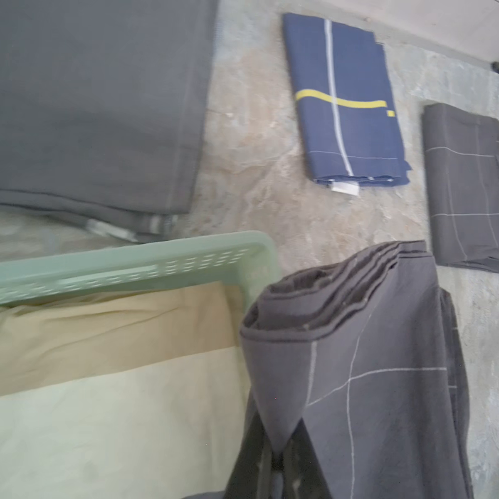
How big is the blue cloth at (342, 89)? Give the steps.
Real size ≈ 21.1 cm
Edge pixels: (329, 21), (362, 185)
Apparent size = sqrt((362 - 329)^2 + (185 - 21)^2) = 167 px
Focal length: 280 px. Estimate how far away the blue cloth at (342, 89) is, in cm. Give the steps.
Distance from the camera = focal length * real size / apparent size = 280 * 21.1 / 167 = 35.4 cm
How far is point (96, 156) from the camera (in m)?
0.24
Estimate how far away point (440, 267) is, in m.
0.42
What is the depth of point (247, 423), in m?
0.10
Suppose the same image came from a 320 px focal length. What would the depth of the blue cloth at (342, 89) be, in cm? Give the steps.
Distance from the camera = focal length * real size / apparent size = 320 * 21.1 / 167 = 40.4 cm
